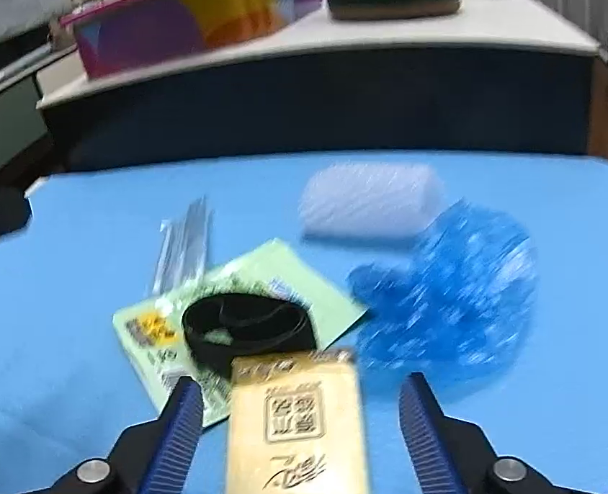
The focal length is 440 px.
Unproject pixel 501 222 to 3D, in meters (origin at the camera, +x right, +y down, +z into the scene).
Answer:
(0.106, -0.015, 0.222)

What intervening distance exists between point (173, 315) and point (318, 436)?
0.435 ft

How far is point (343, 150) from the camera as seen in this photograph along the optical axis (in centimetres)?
38.5

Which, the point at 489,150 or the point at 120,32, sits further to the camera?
the point at 120,32

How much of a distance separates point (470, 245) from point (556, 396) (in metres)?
0.088

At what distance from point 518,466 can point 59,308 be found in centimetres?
31.0

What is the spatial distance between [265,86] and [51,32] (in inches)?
63.02

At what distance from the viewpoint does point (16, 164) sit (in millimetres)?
1307

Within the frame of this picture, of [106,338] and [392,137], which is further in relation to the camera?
[392,137]

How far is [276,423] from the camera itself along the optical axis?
0.159 m

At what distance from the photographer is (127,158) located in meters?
0.464

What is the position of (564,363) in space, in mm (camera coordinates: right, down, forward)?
(126, 54, 182)

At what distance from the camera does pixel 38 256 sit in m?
0.353

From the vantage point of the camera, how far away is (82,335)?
0.855 feet

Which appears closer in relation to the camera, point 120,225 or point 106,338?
point 106,338

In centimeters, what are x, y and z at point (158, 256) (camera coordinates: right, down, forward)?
(-10.6, 0.6, 31.1)

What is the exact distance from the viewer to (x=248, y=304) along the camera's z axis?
217 millimetres

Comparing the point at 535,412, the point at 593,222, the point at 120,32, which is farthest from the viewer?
the point at 120,32

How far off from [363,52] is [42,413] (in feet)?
1.120

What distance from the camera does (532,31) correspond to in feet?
1.021

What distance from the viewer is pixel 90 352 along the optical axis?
0.810 ft

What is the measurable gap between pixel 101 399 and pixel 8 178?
1432 mm

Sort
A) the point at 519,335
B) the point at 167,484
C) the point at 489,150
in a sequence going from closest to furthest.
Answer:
1. the point at 167,484
2. the point at 519,335
3. the point at 489,150
